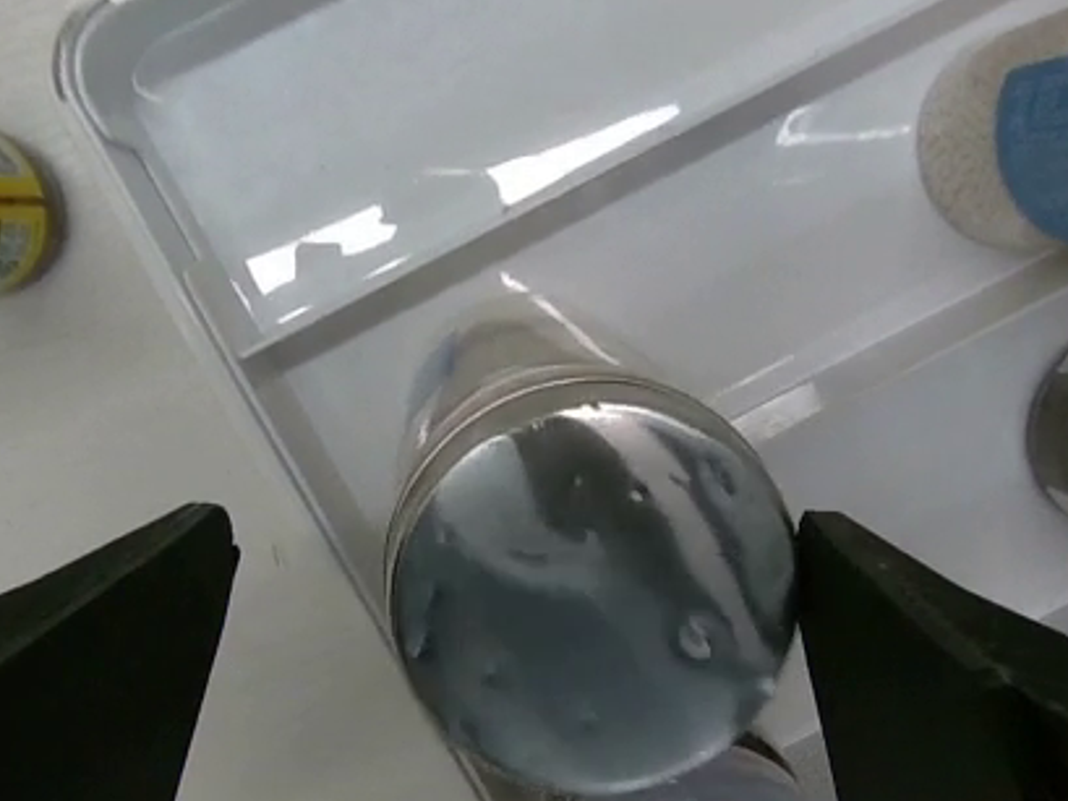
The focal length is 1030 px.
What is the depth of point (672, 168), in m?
0.276
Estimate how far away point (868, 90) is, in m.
0.276
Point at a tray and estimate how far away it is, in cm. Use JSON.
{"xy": [591, 53], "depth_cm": 26.8}
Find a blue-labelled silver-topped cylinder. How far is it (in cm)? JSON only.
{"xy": [591, 551], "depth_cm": 13.2}
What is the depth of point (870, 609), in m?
0.114
